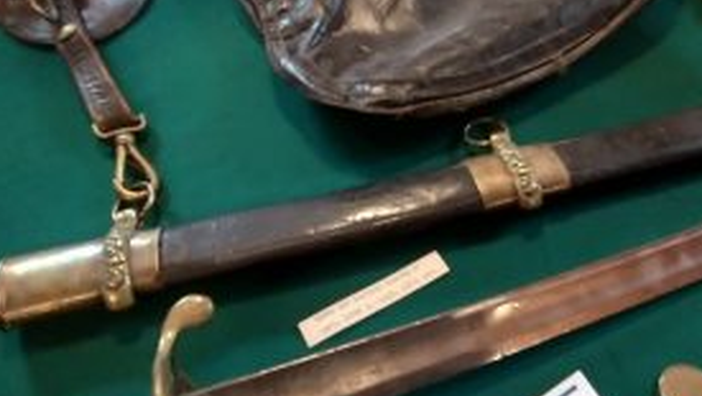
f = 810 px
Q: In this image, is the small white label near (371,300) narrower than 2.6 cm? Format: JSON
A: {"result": true}
